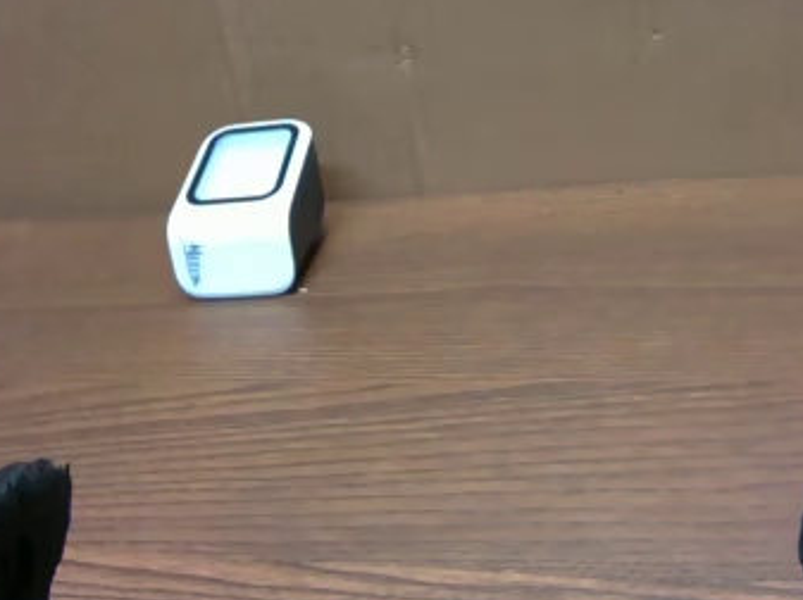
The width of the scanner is 4.2 in.
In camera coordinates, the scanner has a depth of 20.5 in.
